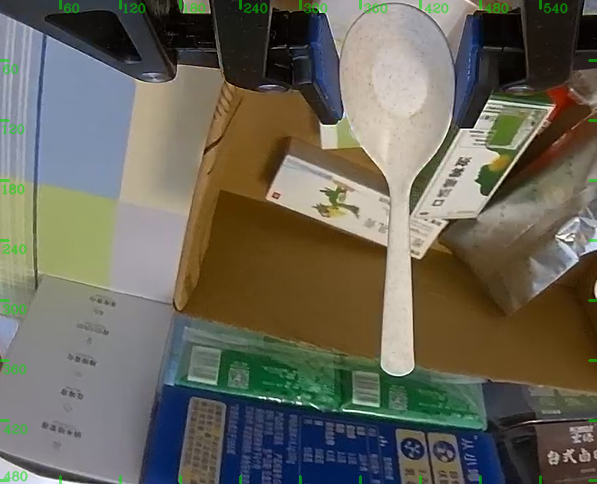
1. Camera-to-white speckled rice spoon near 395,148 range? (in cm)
13.8cm
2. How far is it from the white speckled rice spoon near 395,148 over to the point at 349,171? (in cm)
21.3cm
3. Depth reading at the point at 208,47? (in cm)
9.0cm
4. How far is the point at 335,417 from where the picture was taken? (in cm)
38.9cm
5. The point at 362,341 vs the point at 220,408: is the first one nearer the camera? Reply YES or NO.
YES
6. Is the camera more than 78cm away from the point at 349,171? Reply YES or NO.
NO
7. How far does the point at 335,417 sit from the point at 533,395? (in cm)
20.0cm
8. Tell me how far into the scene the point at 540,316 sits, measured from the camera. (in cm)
37.6cm
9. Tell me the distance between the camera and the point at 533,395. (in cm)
45.0cm
